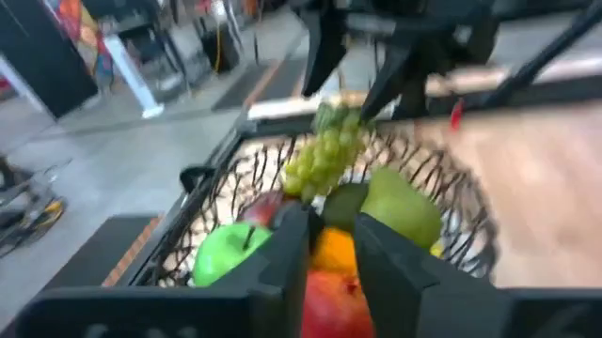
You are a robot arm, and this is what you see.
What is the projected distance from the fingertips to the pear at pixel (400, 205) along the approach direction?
16.3 cm
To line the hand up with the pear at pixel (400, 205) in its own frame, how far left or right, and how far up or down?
right 8.0 cm; down 7.2 cm
